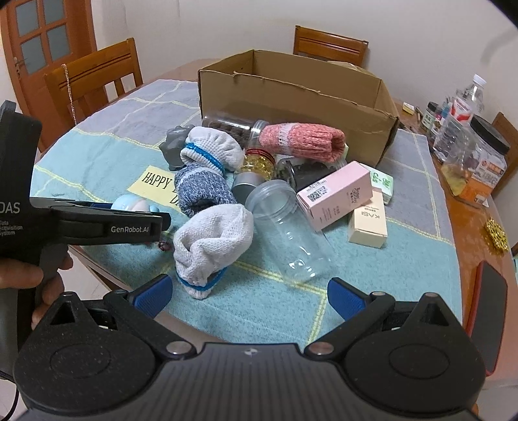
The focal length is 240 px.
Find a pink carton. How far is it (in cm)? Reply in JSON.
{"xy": [337, 194], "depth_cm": 23.0}
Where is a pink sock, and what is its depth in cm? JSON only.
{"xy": [301, 142], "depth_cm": 23.2}
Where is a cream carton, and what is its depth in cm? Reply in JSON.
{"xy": [368, 221], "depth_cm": 24.1}
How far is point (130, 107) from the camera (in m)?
0.46
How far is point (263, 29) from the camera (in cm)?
104.3
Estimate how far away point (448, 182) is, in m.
0.34
